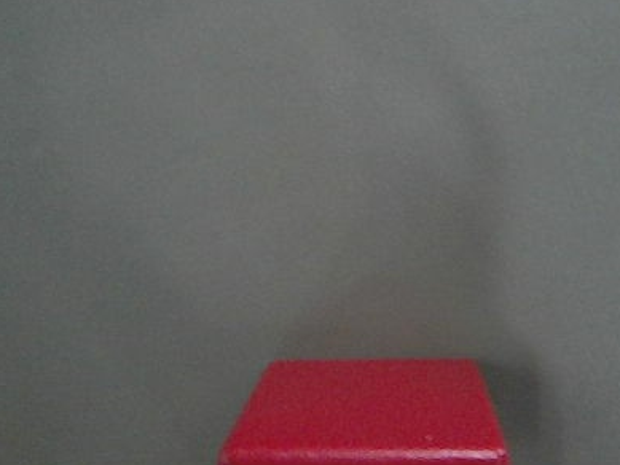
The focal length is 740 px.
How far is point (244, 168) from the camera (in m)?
0.178
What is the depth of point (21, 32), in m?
0.177
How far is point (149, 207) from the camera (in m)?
0.178
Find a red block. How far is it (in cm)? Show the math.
Position in the image: (357, 433)
Endpoints: (228, 436), (501, 436)
Apparent span = 501 - 228 = 273 px
True span: about 4.7 cm
Distance from the camera = focal length * true span / apparent span = 740 * 4.7 / 273 = 12.7 cm
